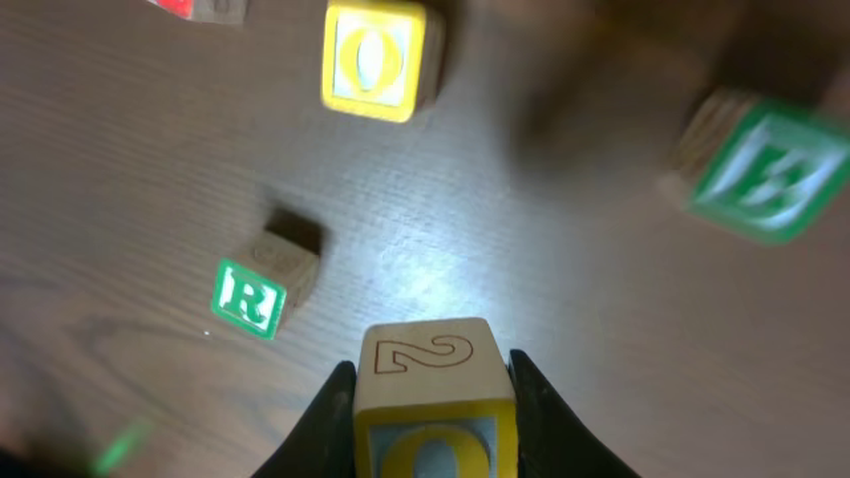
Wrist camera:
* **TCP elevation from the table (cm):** 9
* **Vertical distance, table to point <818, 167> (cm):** 3
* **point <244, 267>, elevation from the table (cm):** 3
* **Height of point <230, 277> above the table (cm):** 3
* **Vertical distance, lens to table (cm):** 16
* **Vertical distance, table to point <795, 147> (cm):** 3
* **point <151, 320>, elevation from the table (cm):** 0
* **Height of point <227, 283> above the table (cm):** 3
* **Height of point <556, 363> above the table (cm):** 0
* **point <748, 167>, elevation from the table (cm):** 3
